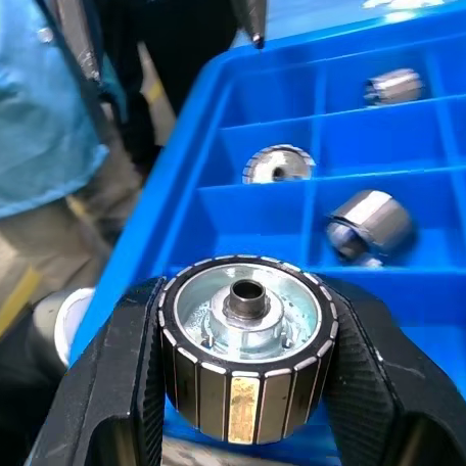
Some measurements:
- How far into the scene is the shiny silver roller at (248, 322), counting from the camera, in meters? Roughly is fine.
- 0.08 meters
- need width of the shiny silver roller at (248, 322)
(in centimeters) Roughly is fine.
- 3 centimeters
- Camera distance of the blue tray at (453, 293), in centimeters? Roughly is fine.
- 13 centimeters
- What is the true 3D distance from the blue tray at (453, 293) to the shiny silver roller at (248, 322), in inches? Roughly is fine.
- 4 inches
